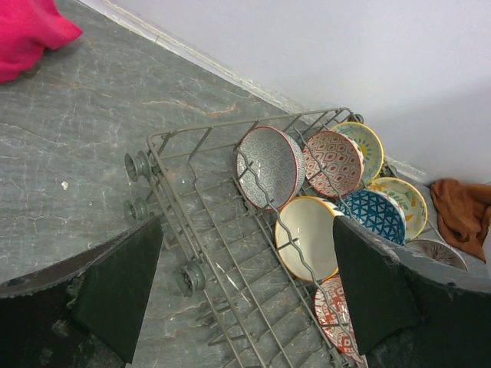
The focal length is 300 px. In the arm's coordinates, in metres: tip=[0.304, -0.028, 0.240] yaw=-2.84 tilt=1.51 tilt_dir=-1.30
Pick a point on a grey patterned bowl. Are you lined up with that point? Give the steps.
Grey patterned bowl: at (273, 152)
Going straight down, the gripper lands at: (136, 314)
Offset right in the picture ≈ 0.125 m
Offset up in the picture ≈ 0.211 m
Picture right, in the arm's axes = (cos(yaw), sin(yaw)) = (cos(-2.84), sin(-2.84)) = (-0.955, -0.297)
Picture up, in the arm's axes = (-sin(yaw), cos(yaw)) = (0.297, -0.955)
Move = offset right × picture right + offset up × picture up = 0.125 × (-0.955, -0.297) + 0.211 × (0.297, -0.955) = (-0.057, -0.239) m
Goal = tip + move = (0.304, -0.028) + (-0.057, -0.239) = (0.247, -0.267) m
Distance to move = √((-0.057)² + (-0.239)²) = 0.246 m
Lined up (within 0.02 m)? 0.246 ≥ 0.02, so no
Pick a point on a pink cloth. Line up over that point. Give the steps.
Pink cloth: at (33, 26)
Going straight down, the gripper lands at: (136, 314)
Offset right in the picture ≈ -0.194 m
Offset up in the picture ≈ 0.281 m
Picture right, in the arm's axes = (cos(yaw), sin(yaw)) = (cos(-2.84), sin(-2.84)) = (-0.955, -0.297)
Picture up, in the arm's axes = (-sin(yaw), cos(yaw)) = (0.297, -0.955)
Move = offset right × picture right + offset up × picture up = -0.194 × (-0.955, -0.297) + 0.281 × (0.297, -0.955) = (0.269, -0.211) m
Goal = tip + move = (0.304, -0.028) + (0.269, -0.211) = (0.573, -0.239) m
Distance to move = √(0.269² + (-0.211)²) = 0.342 m
Lined up to begin with (within 0.02 m)? 0.342 ≥ 0.02, so no
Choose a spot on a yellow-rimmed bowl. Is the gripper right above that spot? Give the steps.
Yellow-rimmed bowl: at (358, 132)
Going straight down, the gripper lands at: (136, 314)
Offset right in the picture ≈ 0.297 m
Offset up in the picture ≈ 0.314 m
Picture right, in the arm's axes = (cos(yaw), sin(yaw)) = (cos(-2.84), sin(-2.84)) = (-0.955, -0.297)
Picture up, in the arm's axes = (-sin(yaw), cos(yaw)) = (0.297, -0.955)
Move = offset right × picture right + offset up × picture up = 0.297 × (-0.955, -0.297) + 0.314 × (0.297, -0.955) = (-0.190, -0.388) m
Goal = tip + move = (0.304, -0.028) + (-0.190, -0.388) = (0.114, -0.416) m
Distance to move = √((-0.190)² + (-0.388)²) = 0.432 m
Lined up (within 0.02 m)? 0.432 ≥ 0.02, so no
